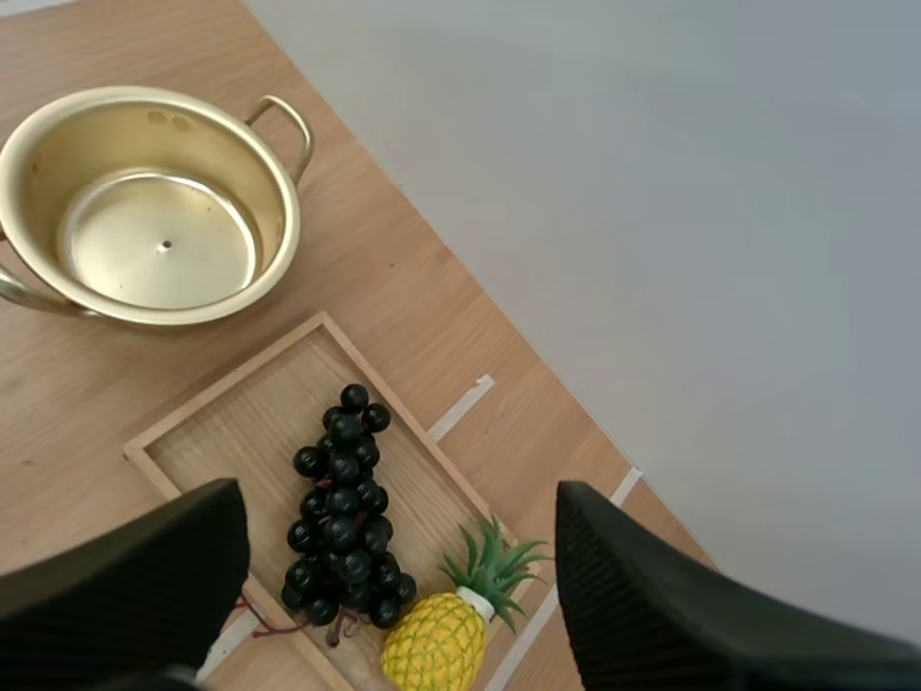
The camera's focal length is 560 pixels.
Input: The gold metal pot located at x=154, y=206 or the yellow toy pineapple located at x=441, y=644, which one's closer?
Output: It's the yellow toy pineapple.
